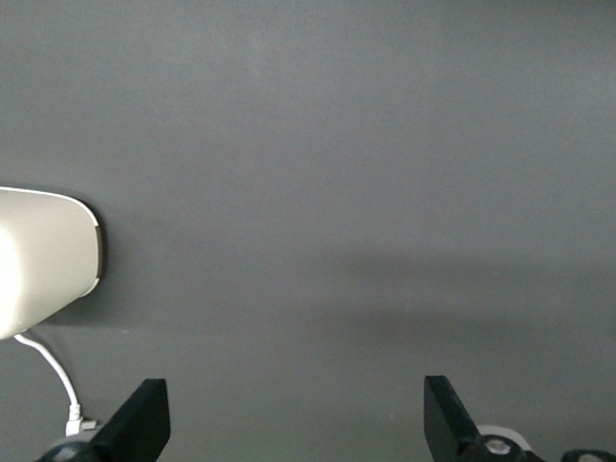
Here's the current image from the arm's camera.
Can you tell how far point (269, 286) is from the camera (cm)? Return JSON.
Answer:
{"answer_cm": 58.7}
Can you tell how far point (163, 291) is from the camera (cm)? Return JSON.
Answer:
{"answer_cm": 59.6}
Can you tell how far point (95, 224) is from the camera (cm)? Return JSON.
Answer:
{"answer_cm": 56.4}
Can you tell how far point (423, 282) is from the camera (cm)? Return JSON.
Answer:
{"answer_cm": 57.5}
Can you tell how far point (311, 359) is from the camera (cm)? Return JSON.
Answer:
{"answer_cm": 60.7}
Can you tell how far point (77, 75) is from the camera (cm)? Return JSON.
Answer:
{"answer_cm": 54.0}
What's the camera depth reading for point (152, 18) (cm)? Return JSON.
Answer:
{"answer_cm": 52.1}
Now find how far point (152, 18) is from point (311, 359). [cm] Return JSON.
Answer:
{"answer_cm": 47.2}
